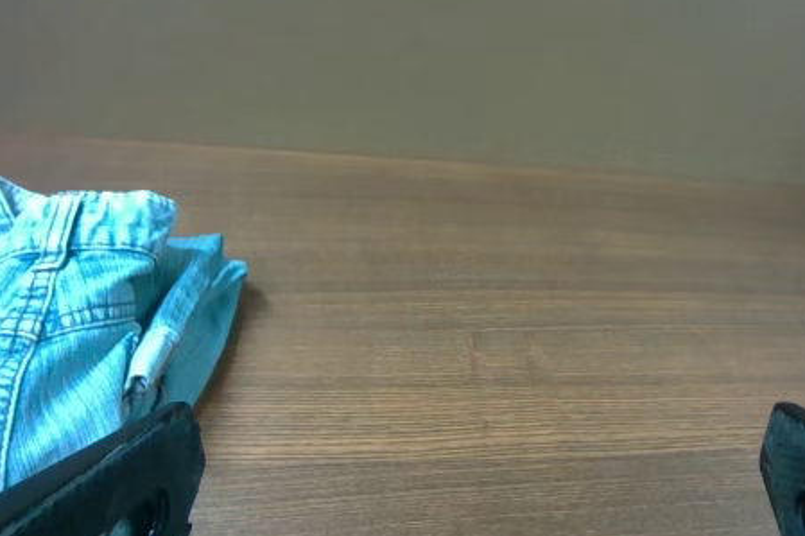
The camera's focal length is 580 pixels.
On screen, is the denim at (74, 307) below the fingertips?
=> no
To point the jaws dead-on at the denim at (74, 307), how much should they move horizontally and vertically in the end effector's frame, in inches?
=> 7.2 in to the left, 2.8 in down
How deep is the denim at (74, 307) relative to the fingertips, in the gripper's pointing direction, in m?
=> 0.142 m
